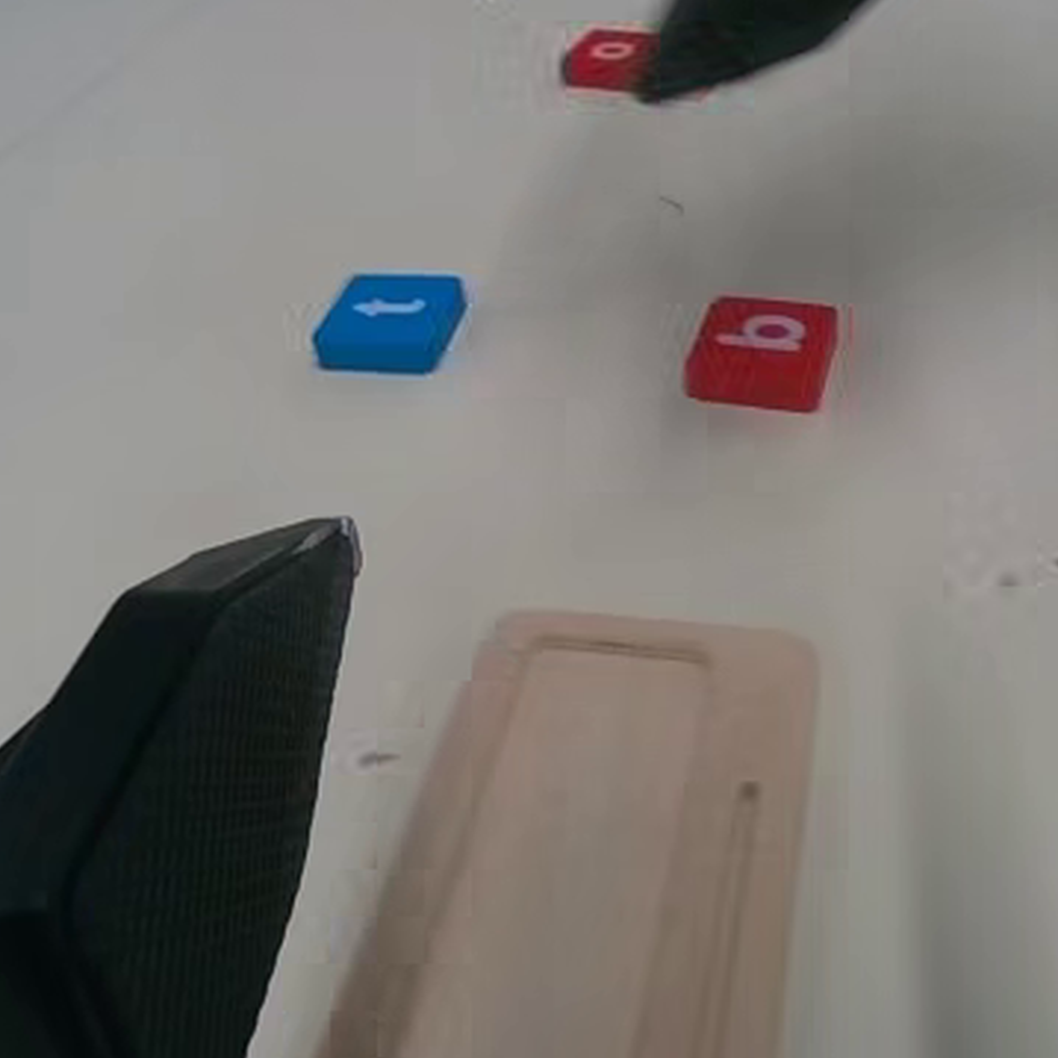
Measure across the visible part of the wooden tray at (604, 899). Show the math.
Physical size ~ 6.1 cm
Endpoints: (392, 875), (787, 921)
Size in pixels = sqrt((787 - 392)**2 + (921 - 875)**2) = 398 px
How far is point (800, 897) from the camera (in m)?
0.173
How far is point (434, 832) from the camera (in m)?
0.184
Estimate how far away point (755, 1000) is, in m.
0.158
